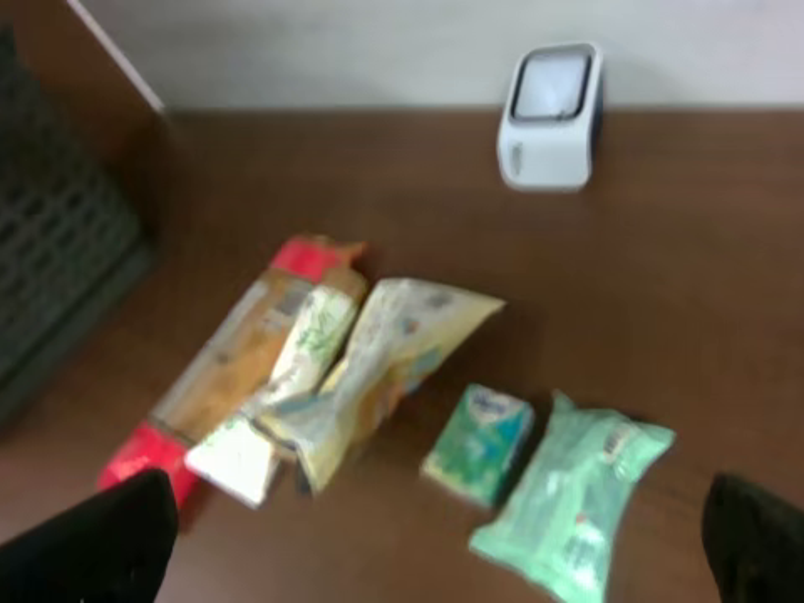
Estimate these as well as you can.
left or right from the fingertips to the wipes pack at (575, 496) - Right
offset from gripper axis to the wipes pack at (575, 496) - Right 3 inches / down 7 inches
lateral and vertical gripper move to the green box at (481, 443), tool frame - Right 1 inch / down 7 inches
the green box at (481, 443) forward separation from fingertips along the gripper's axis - 9 inches
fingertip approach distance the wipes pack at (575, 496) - 7 inches
